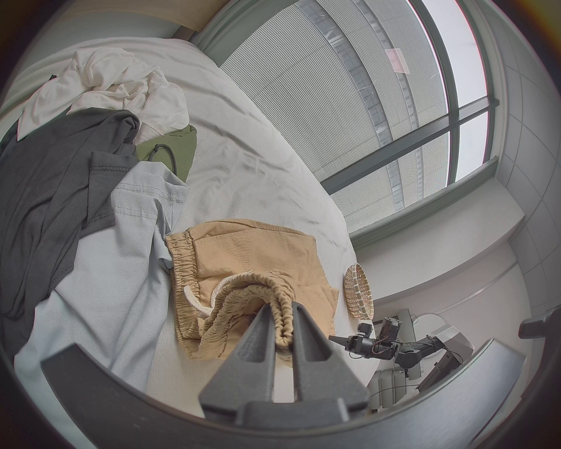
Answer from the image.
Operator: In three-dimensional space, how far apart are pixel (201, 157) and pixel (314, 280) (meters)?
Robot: Estimated: 0.418 m.
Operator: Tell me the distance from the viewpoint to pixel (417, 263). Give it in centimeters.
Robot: Pixel (417, 263) sits about 143.9 cm away.
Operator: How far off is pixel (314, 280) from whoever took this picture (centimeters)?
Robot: I'd estimate 41.4 cm.
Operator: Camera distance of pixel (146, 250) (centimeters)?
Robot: Roughly 12.4 cm from the viewpoint.
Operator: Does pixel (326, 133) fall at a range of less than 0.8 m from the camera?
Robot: no
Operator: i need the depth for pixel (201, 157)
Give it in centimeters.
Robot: About 27.2 cm.
